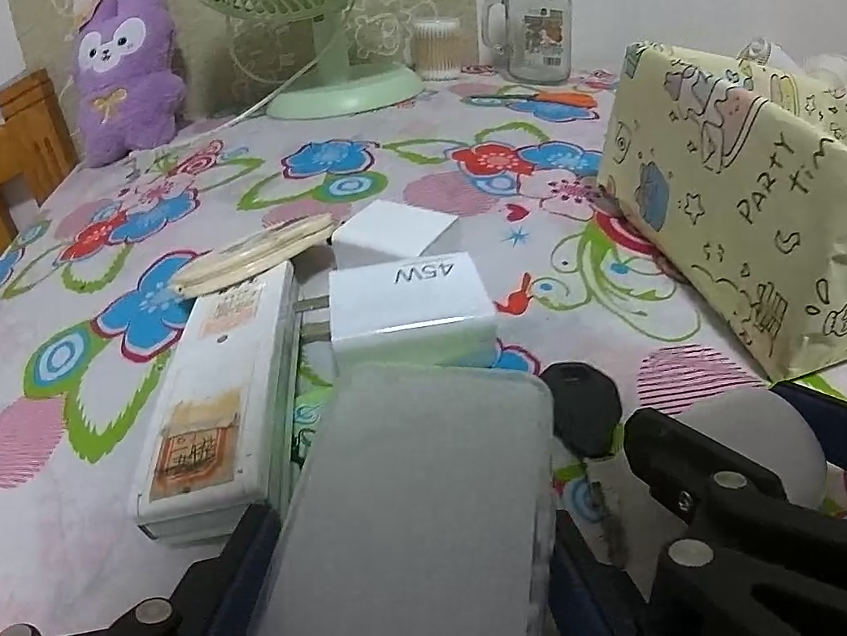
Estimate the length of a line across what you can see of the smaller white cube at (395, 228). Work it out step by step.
Physical span ≈ 5.5 cm
Edge pixels: (333, 239), (457, 219)
Span in the image = √((457 - 333)² + (239 - 219)²) = 126 px
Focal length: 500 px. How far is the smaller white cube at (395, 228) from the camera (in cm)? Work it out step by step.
Distance from the camera = focal length × physical span / span in the image = 500 × 5.5 / 126 = 21.8 cm
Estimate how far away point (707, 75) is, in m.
0.143
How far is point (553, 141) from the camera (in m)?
0.335
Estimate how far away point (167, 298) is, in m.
0.235
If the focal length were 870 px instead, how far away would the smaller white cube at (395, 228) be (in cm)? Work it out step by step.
Distance from the camera = focal length × physical span / span in the image = 870 × 5.5 / 126 = 38.0 cm
